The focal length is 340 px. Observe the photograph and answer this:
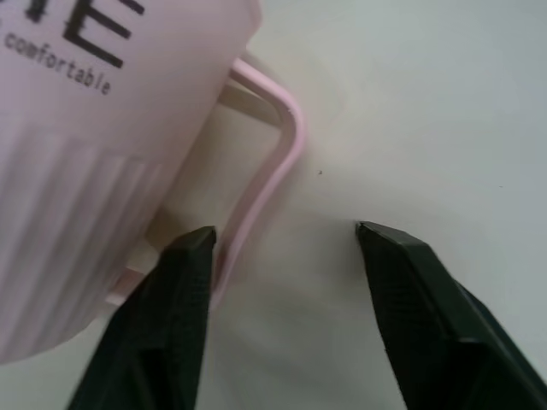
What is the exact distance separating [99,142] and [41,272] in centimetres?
3.0

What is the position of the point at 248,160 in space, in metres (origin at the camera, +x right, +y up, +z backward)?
(-0.007, 0.014, -0.109)

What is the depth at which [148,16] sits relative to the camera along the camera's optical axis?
6.4 centimetres

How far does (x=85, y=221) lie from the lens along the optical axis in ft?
0.231

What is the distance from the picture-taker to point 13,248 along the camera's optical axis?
6.4cm

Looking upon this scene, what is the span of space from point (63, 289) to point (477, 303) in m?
0.086

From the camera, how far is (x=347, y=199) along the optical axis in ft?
0.355

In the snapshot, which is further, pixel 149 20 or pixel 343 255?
pixel 343 255

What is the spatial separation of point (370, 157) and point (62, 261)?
8.9cm

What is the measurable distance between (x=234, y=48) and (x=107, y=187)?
0.045m

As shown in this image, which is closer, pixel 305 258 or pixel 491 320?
pixel 491 320

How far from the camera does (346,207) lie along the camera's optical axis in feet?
0.355

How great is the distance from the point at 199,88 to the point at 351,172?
0.055 m

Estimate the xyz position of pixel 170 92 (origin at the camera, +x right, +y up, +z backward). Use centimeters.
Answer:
(-2.1, 2.4, -7.2)

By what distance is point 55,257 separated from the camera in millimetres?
69

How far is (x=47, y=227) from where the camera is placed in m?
0.067

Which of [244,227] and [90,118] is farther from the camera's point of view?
[244,227]

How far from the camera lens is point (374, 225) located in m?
0.092

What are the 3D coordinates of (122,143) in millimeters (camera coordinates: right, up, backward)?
(-30, 13, -69)

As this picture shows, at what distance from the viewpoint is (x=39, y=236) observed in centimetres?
6.6

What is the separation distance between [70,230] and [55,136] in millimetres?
19
